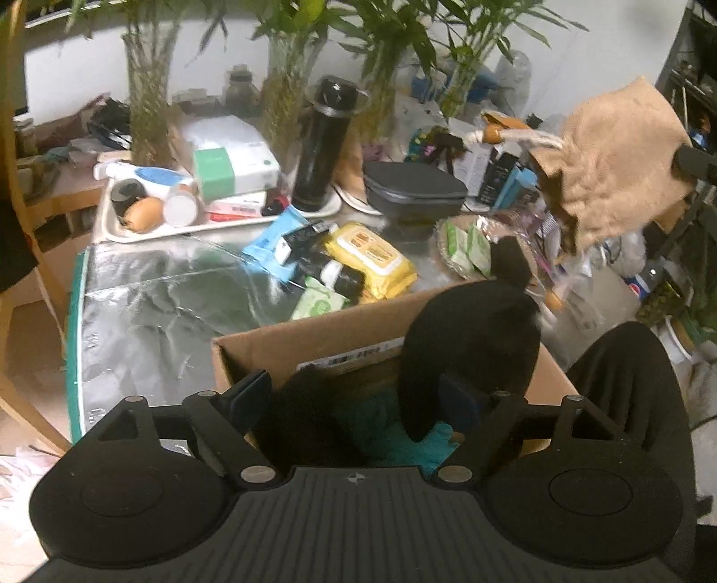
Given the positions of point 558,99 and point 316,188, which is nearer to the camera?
point 316,188

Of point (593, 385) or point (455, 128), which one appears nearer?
point (593, 385)

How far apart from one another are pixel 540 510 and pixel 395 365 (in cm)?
29.1

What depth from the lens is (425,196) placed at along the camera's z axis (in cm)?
57.7

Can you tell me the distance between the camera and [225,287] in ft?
1.395

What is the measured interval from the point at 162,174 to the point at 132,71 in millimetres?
202

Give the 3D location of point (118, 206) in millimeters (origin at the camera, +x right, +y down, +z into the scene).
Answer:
(-377, -145, 412)

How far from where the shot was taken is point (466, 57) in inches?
24.91

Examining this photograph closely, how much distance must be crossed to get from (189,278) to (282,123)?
1.138 ft

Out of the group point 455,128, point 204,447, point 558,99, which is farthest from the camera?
point 558,99

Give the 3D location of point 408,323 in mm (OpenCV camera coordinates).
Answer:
(46, 21, 287)

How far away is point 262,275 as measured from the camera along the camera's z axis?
460 millimetres

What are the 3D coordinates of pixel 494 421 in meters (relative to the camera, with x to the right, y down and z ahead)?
(0.038, 0.034, 0.082)

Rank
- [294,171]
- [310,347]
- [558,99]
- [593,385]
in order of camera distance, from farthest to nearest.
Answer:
[558,99] > [294,171] > [593,385] > [310,347]

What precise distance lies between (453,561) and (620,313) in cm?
98.8

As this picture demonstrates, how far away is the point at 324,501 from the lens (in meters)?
0.053

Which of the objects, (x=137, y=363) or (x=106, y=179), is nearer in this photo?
(x=137, y=363)

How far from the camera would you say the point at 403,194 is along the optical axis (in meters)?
0.561

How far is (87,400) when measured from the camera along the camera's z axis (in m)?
0.264

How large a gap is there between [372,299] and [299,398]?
10.86 inches

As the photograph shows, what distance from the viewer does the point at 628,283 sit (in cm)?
87.9

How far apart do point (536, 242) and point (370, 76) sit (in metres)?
0.541

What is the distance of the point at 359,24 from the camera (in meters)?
0.472
